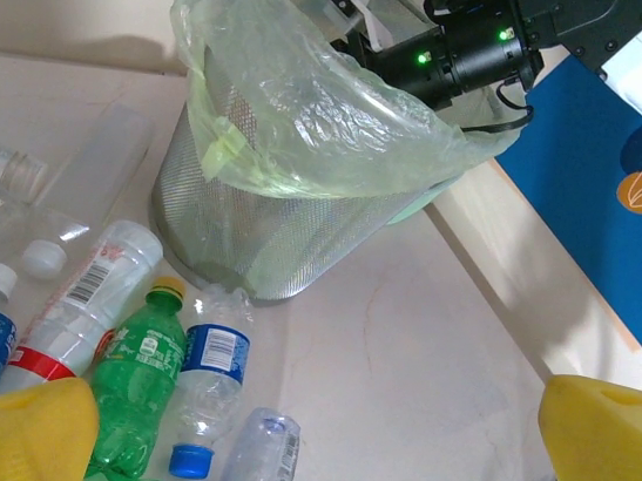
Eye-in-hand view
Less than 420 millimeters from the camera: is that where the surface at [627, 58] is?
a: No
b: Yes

b

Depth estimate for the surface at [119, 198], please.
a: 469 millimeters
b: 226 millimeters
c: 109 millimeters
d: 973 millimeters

a

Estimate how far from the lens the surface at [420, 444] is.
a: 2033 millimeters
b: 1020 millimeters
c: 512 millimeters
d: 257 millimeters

c

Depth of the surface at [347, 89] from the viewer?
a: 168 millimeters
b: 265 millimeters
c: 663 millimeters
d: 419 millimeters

b

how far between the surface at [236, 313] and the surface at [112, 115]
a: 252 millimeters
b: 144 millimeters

a

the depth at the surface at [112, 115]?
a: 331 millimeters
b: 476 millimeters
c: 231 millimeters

b

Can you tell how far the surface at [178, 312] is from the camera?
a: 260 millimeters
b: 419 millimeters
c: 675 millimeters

b

